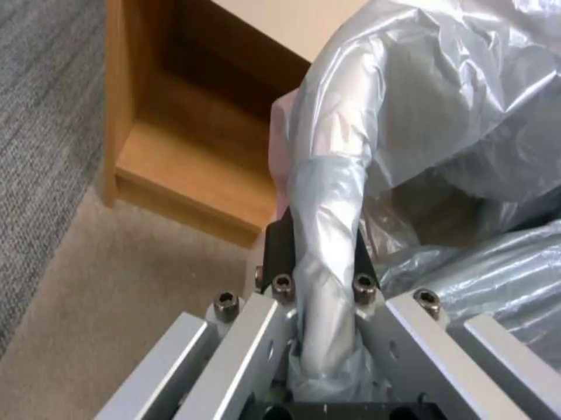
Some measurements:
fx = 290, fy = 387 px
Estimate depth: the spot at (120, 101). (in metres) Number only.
0.324
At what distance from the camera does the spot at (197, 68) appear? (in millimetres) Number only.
534
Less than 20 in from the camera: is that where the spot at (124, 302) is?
yes
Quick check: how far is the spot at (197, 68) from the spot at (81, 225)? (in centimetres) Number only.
28.5
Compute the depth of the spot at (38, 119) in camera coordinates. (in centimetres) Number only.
42.6
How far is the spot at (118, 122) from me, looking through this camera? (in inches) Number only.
13.5
